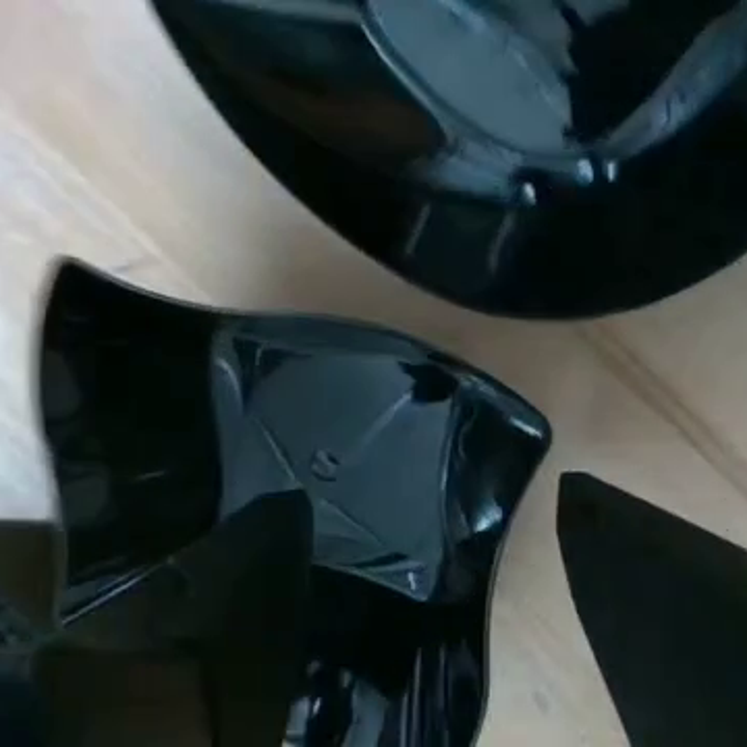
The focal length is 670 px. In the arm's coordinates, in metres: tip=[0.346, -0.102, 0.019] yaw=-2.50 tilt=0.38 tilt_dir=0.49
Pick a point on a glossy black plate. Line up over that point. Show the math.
Glossy black plate: pixel (318, 467)
Going straight down, the gripper lands at: (459, 452)
Error right in the picture: about -0.027 m
Error up in the picture: about -0.005 m
Picture right, in the arm's axes = (cos(yaw), sin(yaw)) = (cos(-2.50), sin(-2.50)) = (-0.801, -0.598)
Picture up, in the arm's axes = (-sin(yaw), cos(yaw)) = (0.598, -0.801)
Move = error right * picture right + error up * picture up = -0.027 * (-0.801, -0.598) + (-0.005) * (0.598, -0.801) = (0.019, 0.020) m
New position = tip + move = (0.346, -0.102) + (0.019, 0.020) = (0.365, -0.082) m
Distance to move = sqrt(0.019^2 + 0.020^2) = 0.028 m
Lined up before moving (within 0.02 m)? 0.028 >= 0.02, so no
